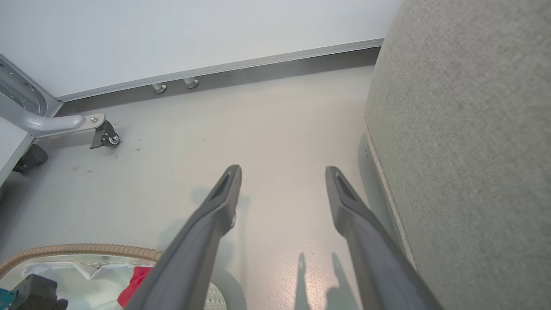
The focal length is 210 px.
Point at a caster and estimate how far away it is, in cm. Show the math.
Location: (106, 137)
Endpoints: (103, 121), (104, 146)
Span in the image = √((104 − 103)² + (146 − 121)²) = 25 px
Real span ≈ 6.0 cm
Depth = focal length × real span ÷ span in the image = 210 × 6.0 ÷ 25 = 50.4 cm
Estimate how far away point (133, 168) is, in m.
0.491
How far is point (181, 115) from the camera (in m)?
0.562
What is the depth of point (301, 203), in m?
0.374
